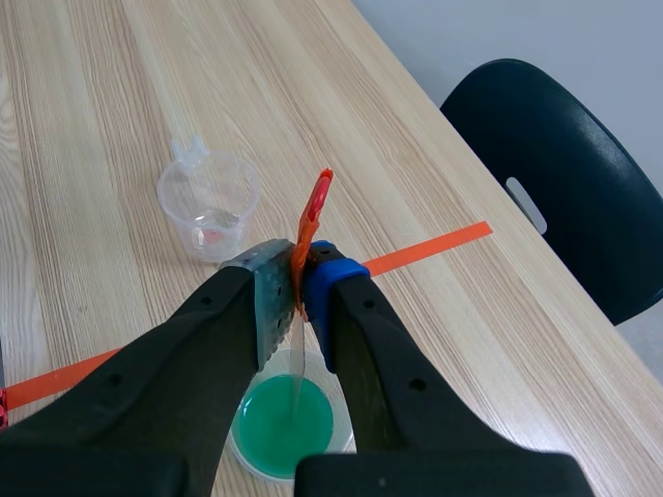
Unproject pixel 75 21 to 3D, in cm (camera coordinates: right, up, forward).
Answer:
(-39.5, 33.9, 60.1)

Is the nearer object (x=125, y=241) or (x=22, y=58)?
(x=125, y=241)

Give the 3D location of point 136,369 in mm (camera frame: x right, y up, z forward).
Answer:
(-33, -20, 66)

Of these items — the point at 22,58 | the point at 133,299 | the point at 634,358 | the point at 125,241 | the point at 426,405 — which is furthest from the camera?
the point at 22,58

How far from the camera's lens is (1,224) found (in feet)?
1.364

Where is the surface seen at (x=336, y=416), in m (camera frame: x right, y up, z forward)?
(-0.001, -0.148, 0.350)

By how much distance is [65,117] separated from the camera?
19.83 inches

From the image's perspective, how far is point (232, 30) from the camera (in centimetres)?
65.5

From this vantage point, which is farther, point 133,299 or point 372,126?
point 372,126

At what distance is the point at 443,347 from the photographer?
16.83 inches

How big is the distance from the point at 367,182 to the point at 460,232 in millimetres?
135

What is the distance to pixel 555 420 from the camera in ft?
1.332

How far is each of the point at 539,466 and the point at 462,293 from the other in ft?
1.443

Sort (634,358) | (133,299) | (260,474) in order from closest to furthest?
(260,474)
(133,299)
(634,358)

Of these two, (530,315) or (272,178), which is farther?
(272,178)

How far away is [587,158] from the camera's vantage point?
550 mm

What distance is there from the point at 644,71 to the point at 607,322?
67.7 cm

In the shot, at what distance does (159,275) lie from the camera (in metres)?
0.416

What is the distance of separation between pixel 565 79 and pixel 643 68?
0.485 feet

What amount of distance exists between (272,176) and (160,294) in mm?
197

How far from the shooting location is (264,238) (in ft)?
1.515

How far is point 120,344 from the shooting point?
0.375 meters

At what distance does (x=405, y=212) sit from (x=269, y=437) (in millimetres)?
303
